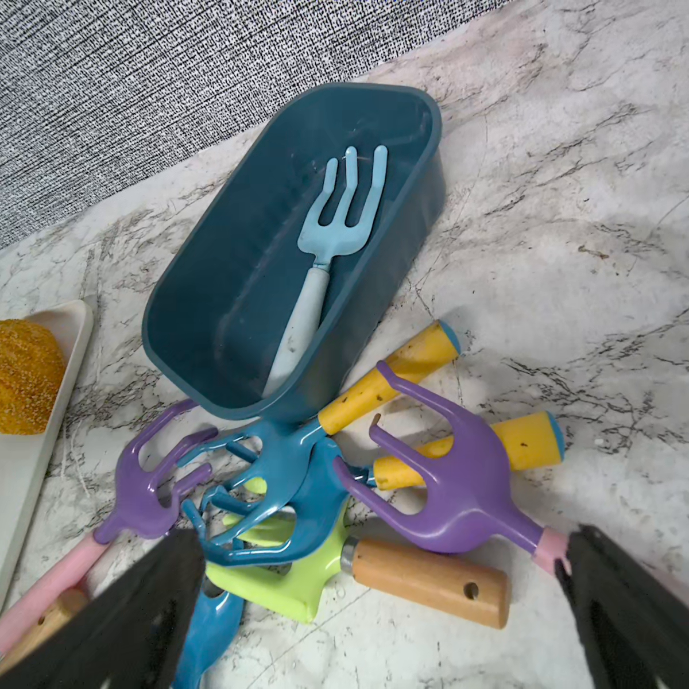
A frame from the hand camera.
Robot self-check: advance 12 cm in gripper direction; still short of the dark teal storage box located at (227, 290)? Yes.
sideways move needed to align with the dark teal storage box, in cm? Leave out the unit. Use signs: + is right. -13.8
Tell me whether the jaws would still fall short of the yellow handle located at (429, 350) once pushed 10 cm along their axis. Yes.
what's the side-to-side gap from the fingers to the yellow handle located at (429, 350)
[cm] Leave out the unit. Positive means right. +2.7
